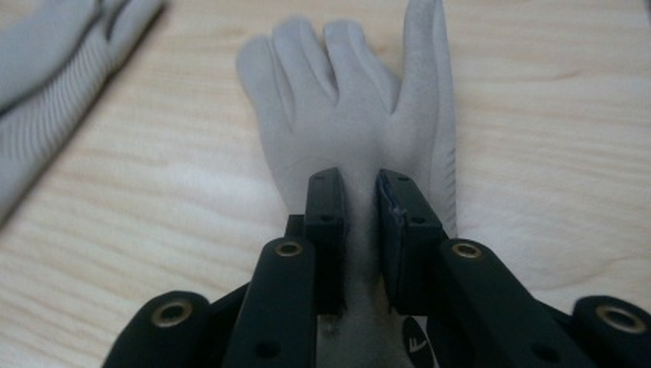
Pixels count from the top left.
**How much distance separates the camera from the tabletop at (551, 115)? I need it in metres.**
0.156 metres

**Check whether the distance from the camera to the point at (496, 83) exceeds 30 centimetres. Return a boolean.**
false

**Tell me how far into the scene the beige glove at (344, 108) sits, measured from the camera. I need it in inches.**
5.7 inches

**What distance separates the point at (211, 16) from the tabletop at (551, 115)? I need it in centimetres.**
19.8 centimetres

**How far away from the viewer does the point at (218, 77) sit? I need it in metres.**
0.179 metres

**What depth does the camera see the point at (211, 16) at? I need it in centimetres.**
20.6 centimetres

